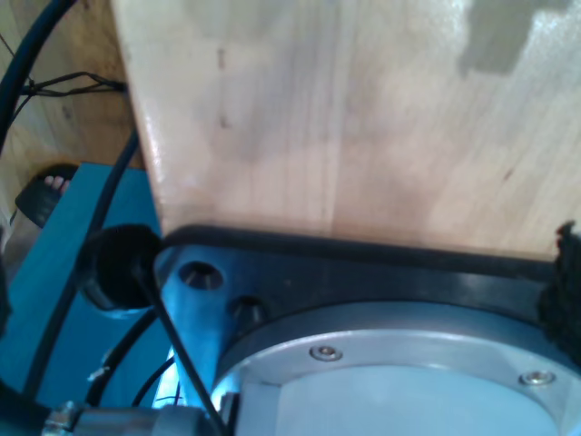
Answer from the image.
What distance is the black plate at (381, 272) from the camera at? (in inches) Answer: roughly 5.3 inches
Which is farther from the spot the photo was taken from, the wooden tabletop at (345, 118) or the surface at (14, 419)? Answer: the surface at (14, 419)
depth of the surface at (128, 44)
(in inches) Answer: roughly 4.2 inches
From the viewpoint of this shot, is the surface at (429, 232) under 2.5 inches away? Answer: no
